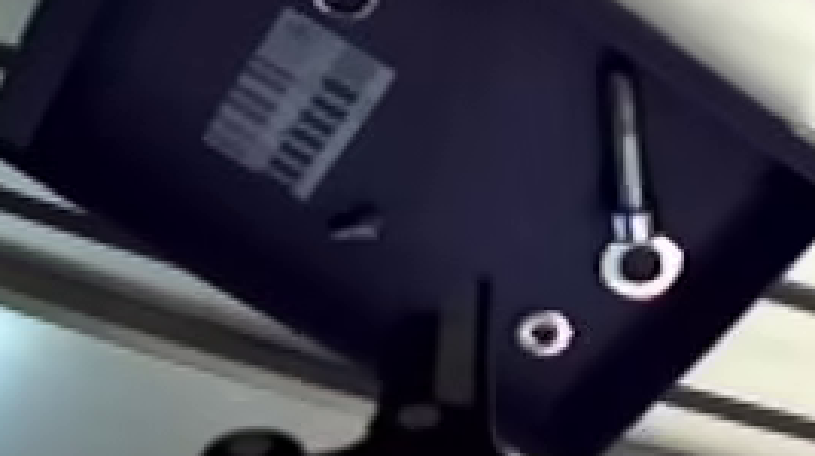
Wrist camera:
Do you know how wide the barcode label near column 290, row 98 is? (Unit: centimetres) A rough figure will do.
Around 4 centimetres.
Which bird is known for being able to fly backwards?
The hummingbird
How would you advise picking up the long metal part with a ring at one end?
Grip it across its straight shaft and lift it gently so it doesn't twist or slip.
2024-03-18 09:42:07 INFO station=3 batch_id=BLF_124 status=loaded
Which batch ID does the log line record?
The log line records the batch ID BLF_124.
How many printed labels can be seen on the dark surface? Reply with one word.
One
What depth would a depth sensor at the camera report for the object near column 354, row 220? (Unit: centimetres) A rough figure will do.
Around 34 centimetres.
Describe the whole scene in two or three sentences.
A dark, flat-bottomed bin or tray is seen at a tilt, with a few shiny metal parts and a printed label inside it. Pale surfaces crossed by dark strips surround it. A black piece of equipment, probably part of the gripper, reaches in from the bottom edge, and the picture is rather blurry.
